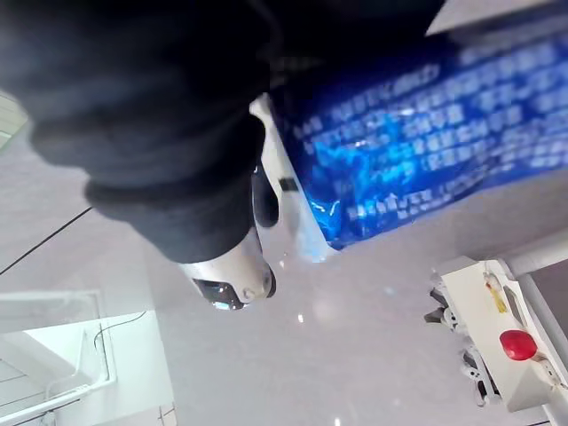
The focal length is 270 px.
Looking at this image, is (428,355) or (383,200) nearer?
(383,200)

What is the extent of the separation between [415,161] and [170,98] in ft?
0.244

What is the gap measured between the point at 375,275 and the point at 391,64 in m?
0.952

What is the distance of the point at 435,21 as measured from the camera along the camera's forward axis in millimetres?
425

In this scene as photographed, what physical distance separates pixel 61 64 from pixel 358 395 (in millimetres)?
1169

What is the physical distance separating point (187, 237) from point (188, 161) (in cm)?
2.3

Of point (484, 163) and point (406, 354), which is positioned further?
point (406, 354)

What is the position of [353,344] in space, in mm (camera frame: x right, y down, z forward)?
(275, 442, 965)

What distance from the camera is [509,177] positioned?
0.246 ft

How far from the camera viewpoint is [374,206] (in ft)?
0.322

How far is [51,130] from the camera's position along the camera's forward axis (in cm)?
7.0

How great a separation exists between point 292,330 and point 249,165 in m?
1.031

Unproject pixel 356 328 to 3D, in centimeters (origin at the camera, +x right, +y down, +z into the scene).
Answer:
(28.5, 38.4, 96.4)

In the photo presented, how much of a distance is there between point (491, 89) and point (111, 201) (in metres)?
0.115

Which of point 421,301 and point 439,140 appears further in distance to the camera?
point 421,301

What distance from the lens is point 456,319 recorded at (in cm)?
85.1

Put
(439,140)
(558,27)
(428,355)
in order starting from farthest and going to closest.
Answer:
1. (428,355)
2. (439,140)
3. (558,27)

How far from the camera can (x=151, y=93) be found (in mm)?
69

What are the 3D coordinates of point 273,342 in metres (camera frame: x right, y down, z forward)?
(-0.013, 0.461, 1.028)

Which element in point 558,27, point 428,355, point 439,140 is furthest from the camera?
point 428,355

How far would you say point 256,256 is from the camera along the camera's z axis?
0.166 meters

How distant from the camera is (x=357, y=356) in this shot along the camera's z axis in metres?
0.962

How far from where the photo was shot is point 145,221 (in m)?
0.078
